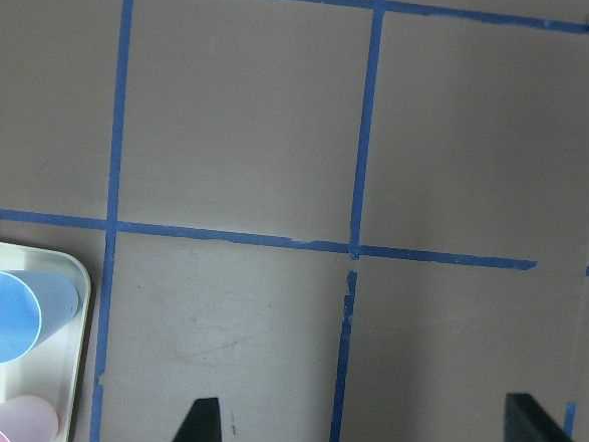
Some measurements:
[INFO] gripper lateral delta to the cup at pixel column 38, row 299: 9.6 in to the left
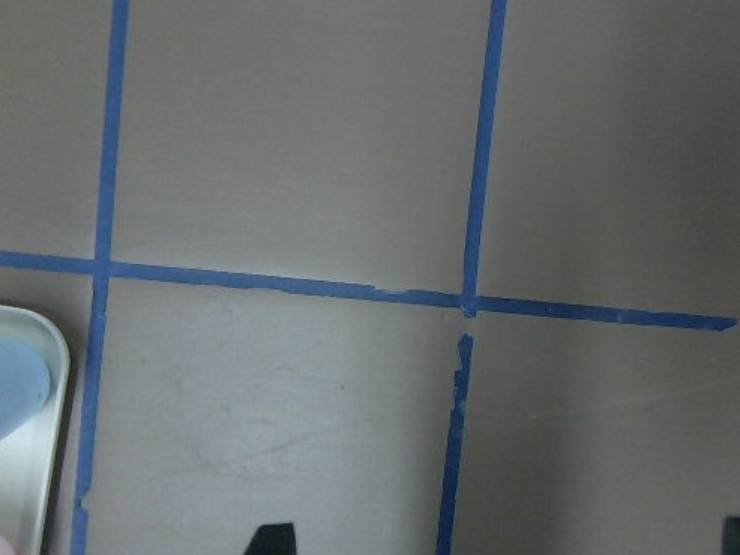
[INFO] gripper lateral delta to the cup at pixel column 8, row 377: 10.4 in to the left
